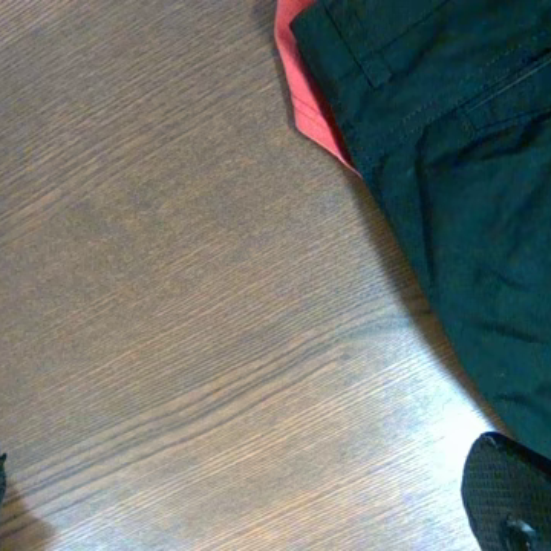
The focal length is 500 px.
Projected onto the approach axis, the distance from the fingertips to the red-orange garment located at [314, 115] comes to 9 in.
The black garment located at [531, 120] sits 10 in from the camera.
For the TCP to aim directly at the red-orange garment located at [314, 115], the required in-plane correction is 2 in to the right and 1 in up.
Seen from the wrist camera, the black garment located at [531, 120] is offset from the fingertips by 6 in to the right.
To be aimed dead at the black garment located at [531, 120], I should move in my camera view up.
